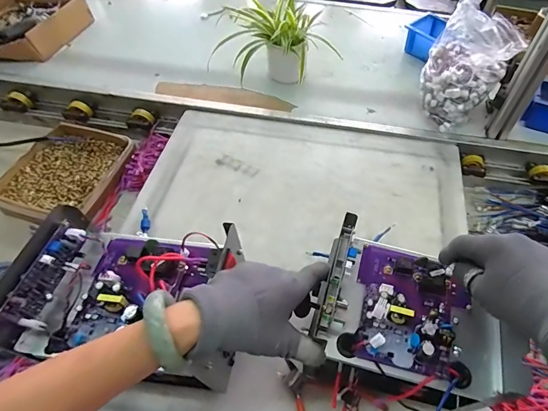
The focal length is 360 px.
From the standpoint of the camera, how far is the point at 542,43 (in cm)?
52.4

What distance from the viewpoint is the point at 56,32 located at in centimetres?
96.5

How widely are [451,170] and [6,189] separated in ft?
2.94

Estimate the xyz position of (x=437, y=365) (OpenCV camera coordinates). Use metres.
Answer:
(0.173, 0.167, 0.368)

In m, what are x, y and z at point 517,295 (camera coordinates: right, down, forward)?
(0.208, 0.077, 0.285)

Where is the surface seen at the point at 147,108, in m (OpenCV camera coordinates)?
(-0.283, -0.226, 0.873)

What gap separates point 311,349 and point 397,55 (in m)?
0.81

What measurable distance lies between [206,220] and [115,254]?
0.19 m

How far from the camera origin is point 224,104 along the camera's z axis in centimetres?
81.0

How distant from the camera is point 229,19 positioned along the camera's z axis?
103.7cm

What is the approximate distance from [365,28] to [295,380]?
2.930 feet

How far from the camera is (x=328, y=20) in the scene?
96.3cm

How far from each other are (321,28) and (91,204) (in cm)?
68.7

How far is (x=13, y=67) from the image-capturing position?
986mm

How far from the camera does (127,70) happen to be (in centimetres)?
93.4

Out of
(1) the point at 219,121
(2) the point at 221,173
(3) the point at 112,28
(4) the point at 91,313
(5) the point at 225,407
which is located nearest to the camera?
(4) the point at 91,313

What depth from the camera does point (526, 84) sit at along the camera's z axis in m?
0.59

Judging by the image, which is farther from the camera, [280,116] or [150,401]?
[280,116]

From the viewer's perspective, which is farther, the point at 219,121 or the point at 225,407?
the point at 219,121

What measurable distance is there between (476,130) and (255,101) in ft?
1.65

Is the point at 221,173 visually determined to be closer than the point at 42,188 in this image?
Yes

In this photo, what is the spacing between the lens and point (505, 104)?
639 mm

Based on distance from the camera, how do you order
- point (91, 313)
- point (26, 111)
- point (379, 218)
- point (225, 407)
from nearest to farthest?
1. point (91, 313)
2. point (225, 407)
3. point (379, 218)
4. point (26, 111)
